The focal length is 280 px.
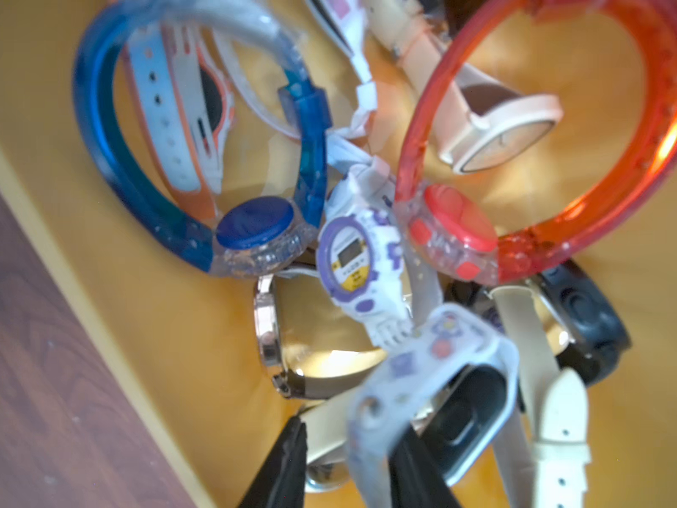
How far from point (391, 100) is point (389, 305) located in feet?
0.259

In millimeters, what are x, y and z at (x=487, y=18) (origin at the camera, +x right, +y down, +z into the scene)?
(41, -60, 76)

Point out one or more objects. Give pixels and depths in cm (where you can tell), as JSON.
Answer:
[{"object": "box floor", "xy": [133, 246]}, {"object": "blurred white watch", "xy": [428, 374], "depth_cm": 7.0}]

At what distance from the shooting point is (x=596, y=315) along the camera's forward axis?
9.2cm

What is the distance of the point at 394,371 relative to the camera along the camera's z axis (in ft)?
0.235

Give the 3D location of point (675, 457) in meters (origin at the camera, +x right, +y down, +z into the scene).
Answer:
(0.120, 0.068, 0.094)

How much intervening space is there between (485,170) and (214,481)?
0.143 meters

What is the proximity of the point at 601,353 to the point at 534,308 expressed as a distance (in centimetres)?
2.3

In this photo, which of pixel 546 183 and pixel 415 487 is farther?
pixel 546 183

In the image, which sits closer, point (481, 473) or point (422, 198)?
point (422, 198)

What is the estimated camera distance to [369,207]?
0.089m

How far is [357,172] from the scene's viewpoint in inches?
3.88

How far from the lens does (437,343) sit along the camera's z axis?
74 millimetres

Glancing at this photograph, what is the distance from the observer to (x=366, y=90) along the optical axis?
9.7 cm

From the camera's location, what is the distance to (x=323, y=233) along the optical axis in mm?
94

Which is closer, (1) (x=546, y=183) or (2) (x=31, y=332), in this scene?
(1) (x=546, y=183)

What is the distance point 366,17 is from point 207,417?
0.143 m

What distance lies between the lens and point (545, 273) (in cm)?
9.8
